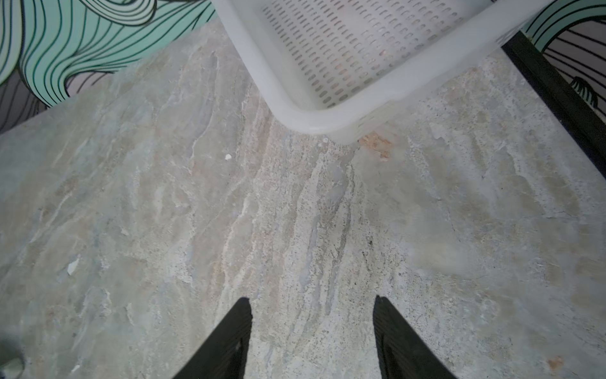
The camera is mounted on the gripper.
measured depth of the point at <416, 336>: 7.0cm
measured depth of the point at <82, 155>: 34.0cm
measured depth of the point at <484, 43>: 11.9cm
